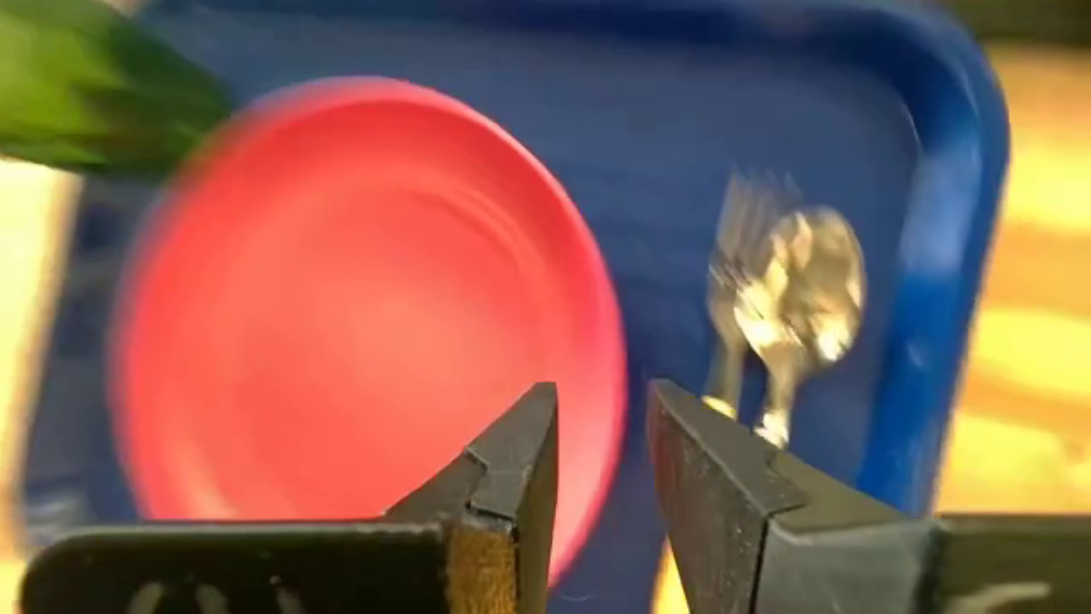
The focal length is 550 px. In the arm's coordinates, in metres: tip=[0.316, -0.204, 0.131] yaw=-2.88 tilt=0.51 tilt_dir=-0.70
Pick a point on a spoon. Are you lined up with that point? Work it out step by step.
Spoon: at (802, 301)
Spot straight below the gripper: (677, 367)
Offset right in the image: about 0.049 m
Offset up in the image: about 0.027 m
Image right, in the arm's axes = (cos(yaw), sin(yaw)) = (cos(-2.88), sin(-2.88)) = (-0.966, -0.259)
Image up, in the arm's axes = (-sin(yaw), cos(yaw)) = (0.259, -0.966)
Move = offset right * image right + offset up * image up = 0.049 * (-0.966, -0.259) + 0.027 * (0.259, -0.966) = (-0.040, -0.039) m
Target = tip + move = (0.316, -0.204) + (-0.040, -0.039) = (0.276, -0.243) m
Length of the move = sqrt((-0.040)^2 + (-0.039)^2) = 0.056 m
Lined up (within 0.02 m)? 0.056 >= 0.02, so no
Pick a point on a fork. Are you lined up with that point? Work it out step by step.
Fork: at (762, 196)
Spot straight below the gripper: (677, 367)
Offset right in the image: about 0.035 m
Offset up in the image: about 0.071 m
Image right, in the arm's axes = (cos(yaw), sin(yaw)) = (cos(-2.88), sin(-2.88)) = (-0.966, -0.259)
Image up, in the arm's axes = (-sin(yaw), cos(yaw)) = (0.259, -0.966)
Move = offset right * image right + offset up * image up = 0.035 * (-0.966, -0.259) + 0.071 * (0.259, -0.966) = (-0.015, -0.078) m
Target = tip + move = (0.316, -0.204) + (-0.015, -0.078) = (0.301, -0.282) m
Length of the move = sqrt((-0.015)^2 + (-0.078)^2) = 0.079 m
Lined up (within 0.02 m)? 0.079 >= 0.02, so no
